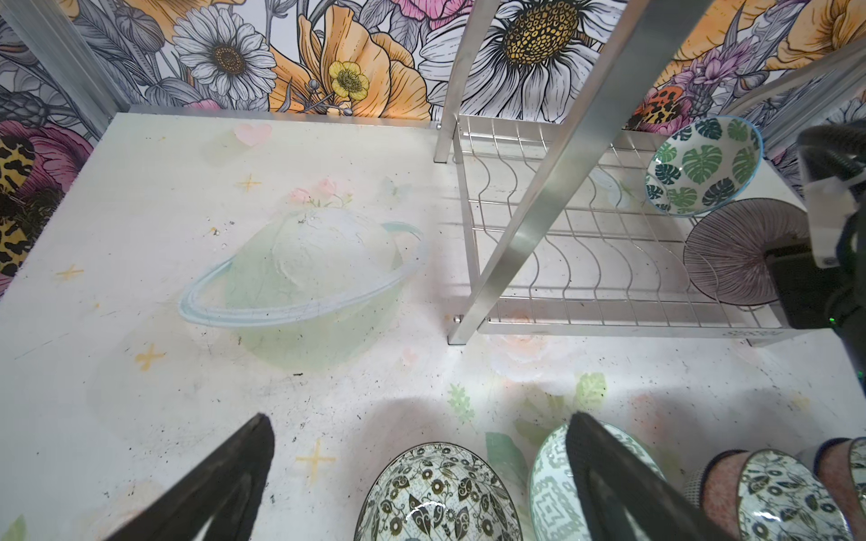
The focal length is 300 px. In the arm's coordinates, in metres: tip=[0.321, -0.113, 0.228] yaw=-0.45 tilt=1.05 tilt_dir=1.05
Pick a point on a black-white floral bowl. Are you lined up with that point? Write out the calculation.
Black-white floral bowl: pixel (437, 494)
Where the gripper would land if it went straight down: (394, 457)
Gap right in the picture ≈ 0.039 m
Gap up in the picture ≈ -0.023 m
Picture right, in the arm's axes = (cos(yaw), sin(yaw)) = (cos(-0.45), sin(-0.45)) = (0.900, -0.435)
Picture up, in the arm's axes = (-sin(yaw), cos(yaw)) = (0.435, 0.900)
Move = gap right × picture right + gap up × picture up = 0.039 × (0.900, -0.435) + (-0.023) × (0.435, 0.900) = (0.025, -0.038) m
Target = tip + move = (0.321, -0.113) + (0.025, -0.038) = (0.346, -0.151) m
Distance to move = √(0.025² + (-0.038)²) = 0.045 m
Lined up (within 0.02 m)? 0.045 ≥ 0.02, so no
